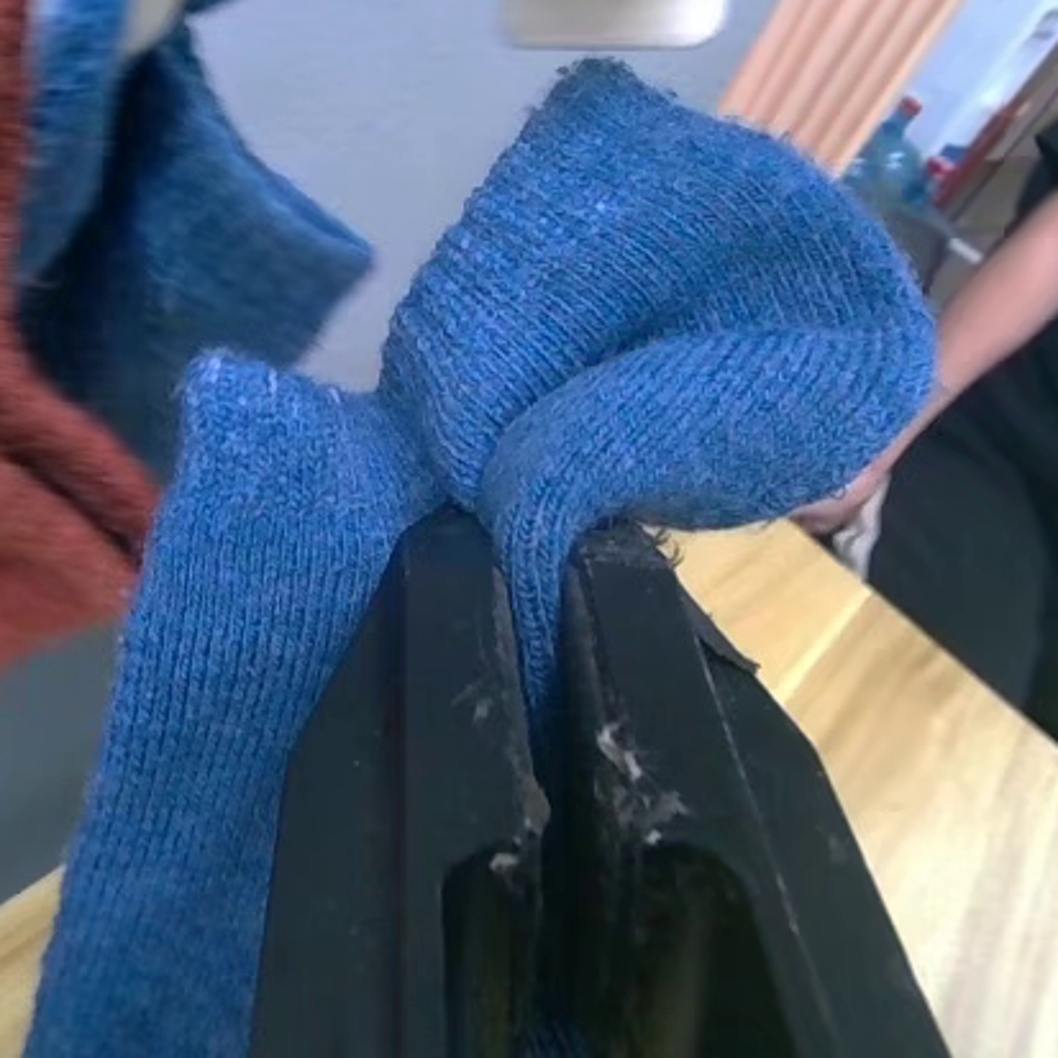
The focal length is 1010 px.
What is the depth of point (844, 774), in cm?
34.2
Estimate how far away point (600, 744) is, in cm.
6.3
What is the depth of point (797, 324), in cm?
8.7
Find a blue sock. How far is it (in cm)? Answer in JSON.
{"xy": [662, 326], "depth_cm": 9.3}
